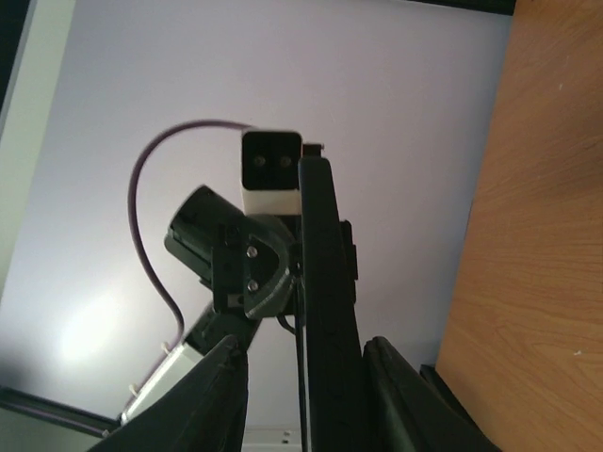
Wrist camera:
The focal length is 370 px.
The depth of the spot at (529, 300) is 38.9 centimetres.
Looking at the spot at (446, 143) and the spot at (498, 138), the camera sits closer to the spot at (498, 138).
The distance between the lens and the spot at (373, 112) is 74.6 centimetres.
